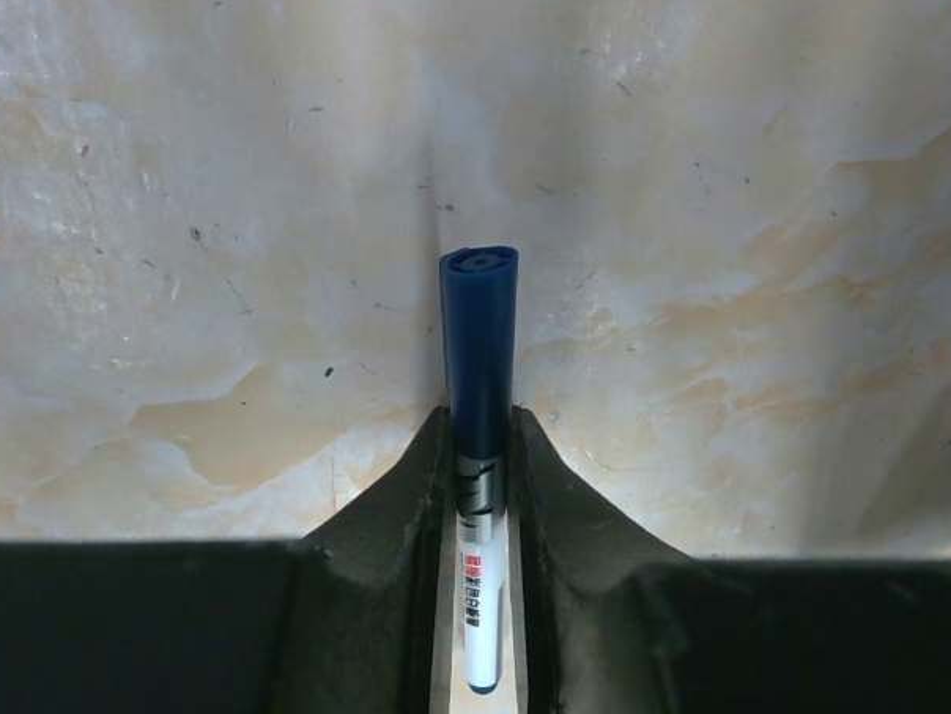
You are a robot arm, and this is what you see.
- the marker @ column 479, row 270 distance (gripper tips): 5.4 centimeters.
